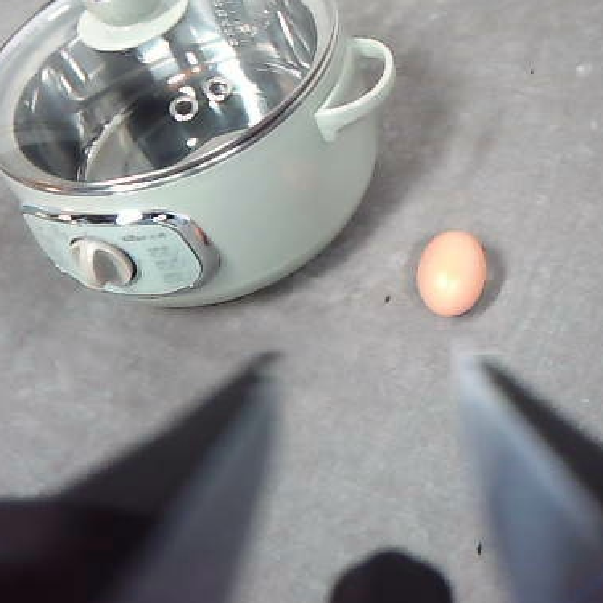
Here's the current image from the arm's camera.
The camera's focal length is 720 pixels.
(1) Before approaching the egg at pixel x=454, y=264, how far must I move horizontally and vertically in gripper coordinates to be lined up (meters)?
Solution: Shift 0.04 m to the right and 0.11 m down.
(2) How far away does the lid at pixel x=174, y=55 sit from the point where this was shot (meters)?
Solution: Around 0.52 m.
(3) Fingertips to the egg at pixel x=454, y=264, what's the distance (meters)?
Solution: It measures 0.31 m.
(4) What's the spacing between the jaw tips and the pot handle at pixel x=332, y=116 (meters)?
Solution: roughly 0.30 m
